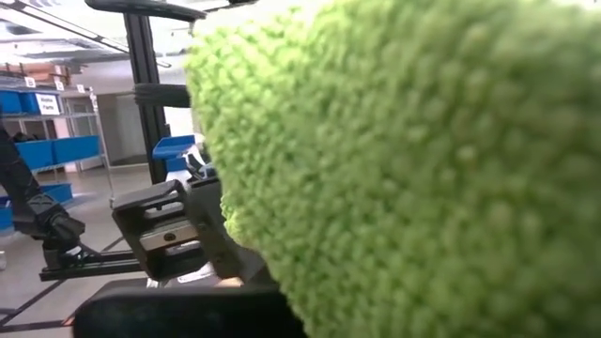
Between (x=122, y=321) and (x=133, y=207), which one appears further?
(x=133, y=207)

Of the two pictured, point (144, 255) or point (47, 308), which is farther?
point (47, 308)

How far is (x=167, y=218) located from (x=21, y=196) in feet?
2.072

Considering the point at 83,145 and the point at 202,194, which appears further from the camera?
the point at 83,145

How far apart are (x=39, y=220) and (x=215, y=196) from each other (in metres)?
0.648

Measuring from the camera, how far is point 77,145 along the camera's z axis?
137.23 inches

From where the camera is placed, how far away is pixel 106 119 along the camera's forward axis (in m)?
3.900

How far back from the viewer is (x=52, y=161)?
10.511 feet

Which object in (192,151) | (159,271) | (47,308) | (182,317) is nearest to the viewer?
(182,317)

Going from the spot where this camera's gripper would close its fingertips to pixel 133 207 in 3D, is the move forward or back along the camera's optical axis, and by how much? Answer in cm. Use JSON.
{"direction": "forward", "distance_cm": 5.2}

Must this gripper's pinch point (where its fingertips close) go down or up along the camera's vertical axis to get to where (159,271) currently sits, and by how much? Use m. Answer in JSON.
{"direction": "down", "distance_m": 0.042}

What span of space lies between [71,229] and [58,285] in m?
2.250

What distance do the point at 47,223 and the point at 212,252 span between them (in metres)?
0.642

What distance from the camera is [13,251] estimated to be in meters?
2.997

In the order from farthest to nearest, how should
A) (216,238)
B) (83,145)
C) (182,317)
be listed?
1. (83,145)
2. (216,238)
3. (182,317)

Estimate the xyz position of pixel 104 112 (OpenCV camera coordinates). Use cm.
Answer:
(-253.2, -75.7, 388.8)

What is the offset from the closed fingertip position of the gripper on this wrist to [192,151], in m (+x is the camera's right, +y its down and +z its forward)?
(-0.205, -0.053, 0.435)

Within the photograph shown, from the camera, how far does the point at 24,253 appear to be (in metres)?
2.905

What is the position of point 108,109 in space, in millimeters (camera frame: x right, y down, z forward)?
(-2474, -790, 3875)

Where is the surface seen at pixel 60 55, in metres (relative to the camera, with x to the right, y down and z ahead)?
(-2.888, -1.381, 3.616)

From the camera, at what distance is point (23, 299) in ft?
6.974

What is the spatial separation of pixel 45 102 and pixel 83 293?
2344mm

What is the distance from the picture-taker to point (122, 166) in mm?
3983

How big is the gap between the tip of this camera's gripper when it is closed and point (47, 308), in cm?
267.5

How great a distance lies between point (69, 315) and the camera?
1888 millimetres

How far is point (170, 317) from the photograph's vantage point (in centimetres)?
3.6

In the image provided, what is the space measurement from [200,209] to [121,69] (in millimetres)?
4434
